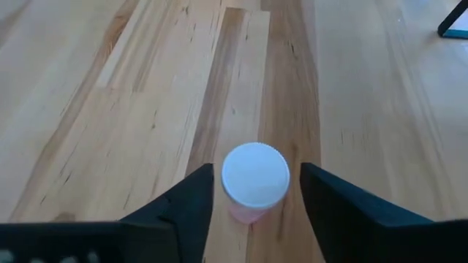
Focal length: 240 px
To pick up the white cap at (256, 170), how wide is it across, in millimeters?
Somewhere near 25 millimetres.
